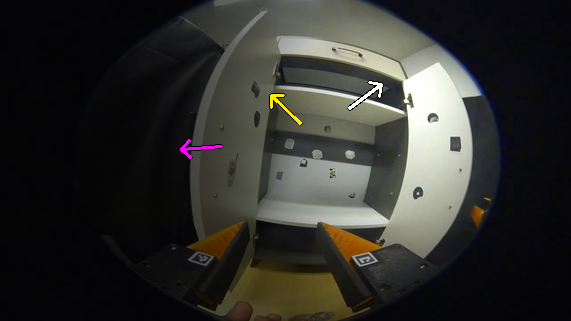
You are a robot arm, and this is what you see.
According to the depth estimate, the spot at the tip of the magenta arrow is 23 inches from the camera.
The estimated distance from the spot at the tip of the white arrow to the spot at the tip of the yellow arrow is 18 inches.
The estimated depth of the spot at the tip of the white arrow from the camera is 16 inches.
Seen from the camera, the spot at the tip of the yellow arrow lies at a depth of 14 inches.
